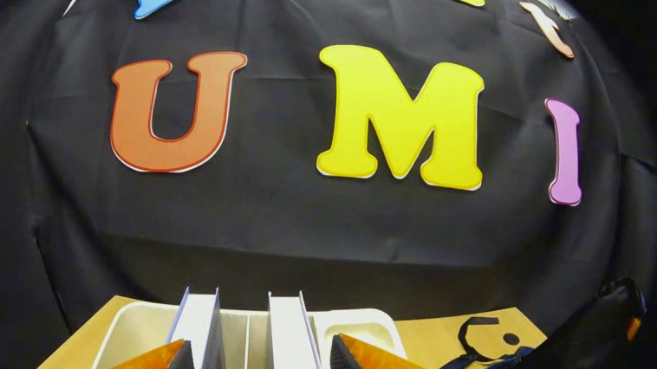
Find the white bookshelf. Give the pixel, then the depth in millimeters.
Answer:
[120,334], 208 millimeters

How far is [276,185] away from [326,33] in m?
0.38

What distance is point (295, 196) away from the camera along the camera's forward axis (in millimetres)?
497

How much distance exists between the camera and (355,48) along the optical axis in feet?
1.61

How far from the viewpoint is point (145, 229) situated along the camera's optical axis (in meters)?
0.46

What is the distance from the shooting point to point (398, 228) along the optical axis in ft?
1.68

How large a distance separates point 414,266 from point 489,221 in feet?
0.67

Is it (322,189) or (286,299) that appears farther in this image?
(322,189)

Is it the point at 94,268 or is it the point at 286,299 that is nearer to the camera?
the point at 286,299

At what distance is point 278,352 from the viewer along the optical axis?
0.16 metres

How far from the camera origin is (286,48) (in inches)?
19.19

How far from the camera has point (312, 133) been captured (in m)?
0.50

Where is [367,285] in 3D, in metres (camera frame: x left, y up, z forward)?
(-0.088, -0.225, 0.518)

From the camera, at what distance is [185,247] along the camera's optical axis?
0.47 meters

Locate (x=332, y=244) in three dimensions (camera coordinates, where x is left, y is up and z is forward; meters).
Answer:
(-0.010, -0.127, 0.504)

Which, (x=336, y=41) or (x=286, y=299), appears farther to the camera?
(x=336, y=41)

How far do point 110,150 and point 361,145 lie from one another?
514 millimetres

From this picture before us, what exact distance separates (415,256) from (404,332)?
19.8 cm
